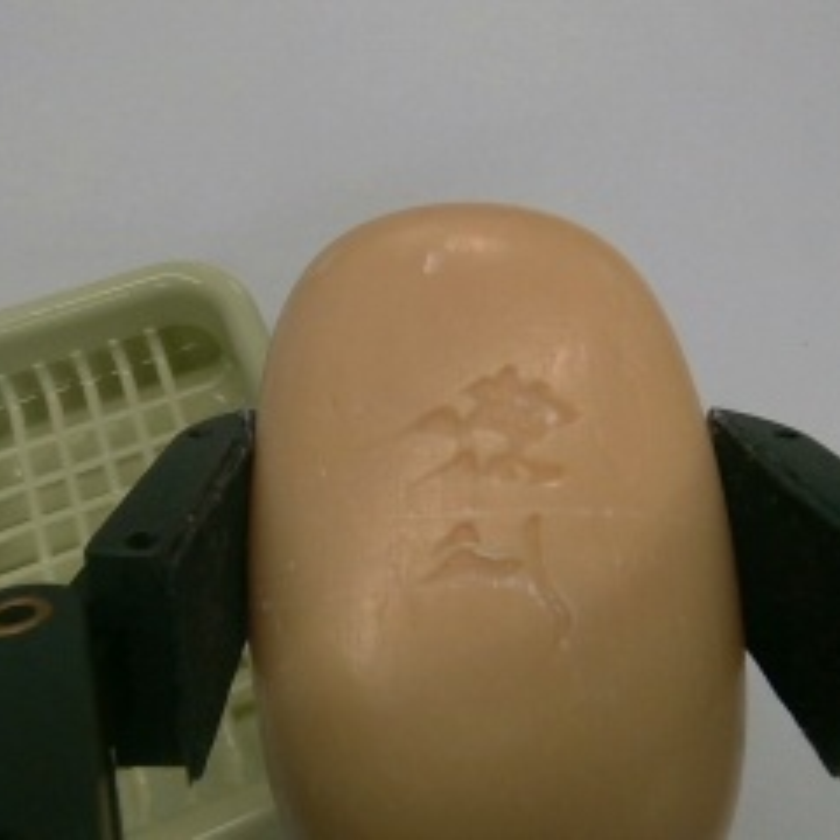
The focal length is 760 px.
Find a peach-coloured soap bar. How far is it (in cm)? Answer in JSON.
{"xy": [498, 635], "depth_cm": 7.2}
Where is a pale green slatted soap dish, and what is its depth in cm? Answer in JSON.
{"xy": [29, 407], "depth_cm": 17.6}
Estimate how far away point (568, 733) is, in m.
0.070
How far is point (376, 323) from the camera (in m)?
0.087
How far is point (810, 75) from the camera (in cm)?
25.8
